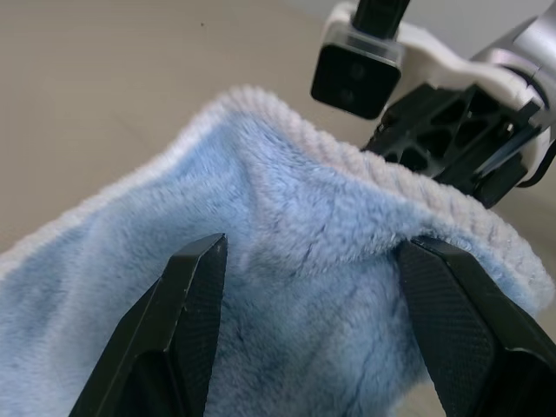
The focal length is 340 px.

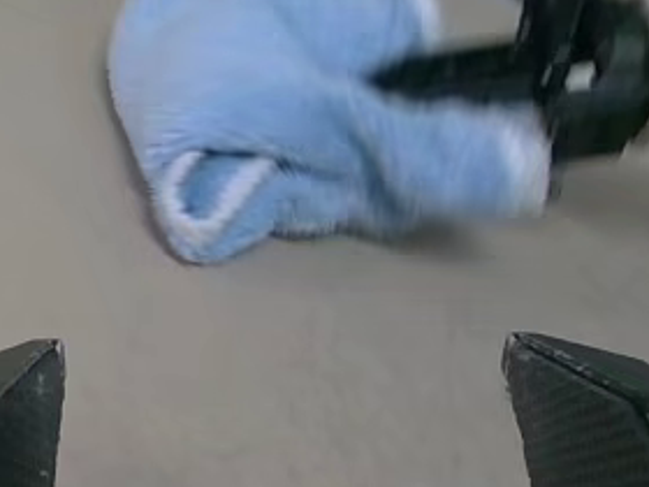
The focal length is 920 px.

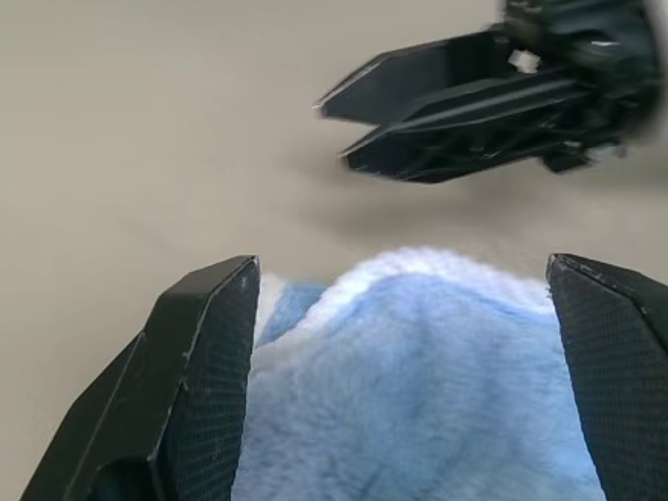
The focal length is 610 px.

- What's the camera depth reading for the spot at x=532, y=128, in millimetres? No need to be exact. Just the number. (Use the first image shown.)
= 116
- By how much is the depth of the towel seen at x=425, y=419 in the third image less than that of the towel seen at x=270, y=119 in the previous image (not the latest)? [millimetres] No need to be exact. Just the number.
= 149
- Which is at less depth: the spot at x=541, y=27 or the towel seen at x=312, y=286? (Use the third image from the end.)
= towel seen at x=312, y=286
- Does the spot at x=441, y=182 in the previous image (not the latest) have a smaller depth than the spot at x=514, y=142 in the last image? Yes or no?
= no
